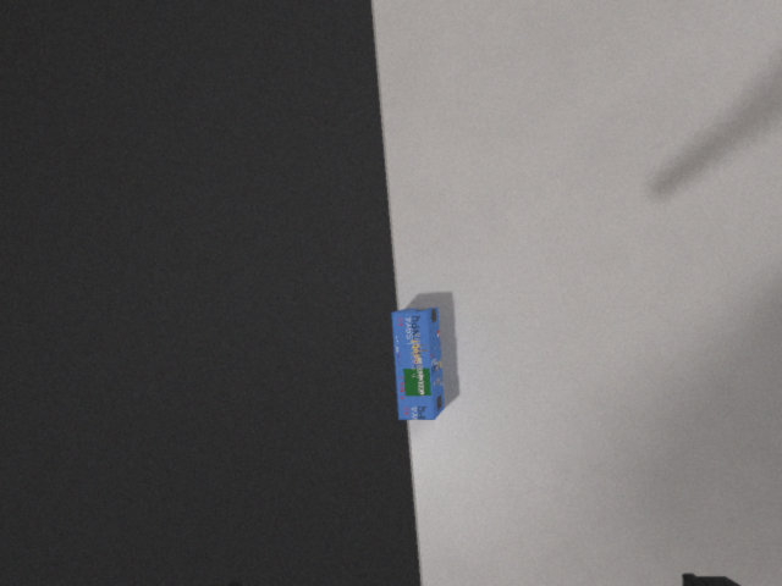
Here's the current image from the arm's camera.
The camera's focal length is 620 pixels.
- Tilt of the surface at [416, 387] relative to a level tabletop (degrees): 0
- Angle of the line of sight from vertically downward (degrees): 17
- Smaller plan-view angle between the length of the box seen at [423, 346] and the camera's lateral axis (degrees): 86
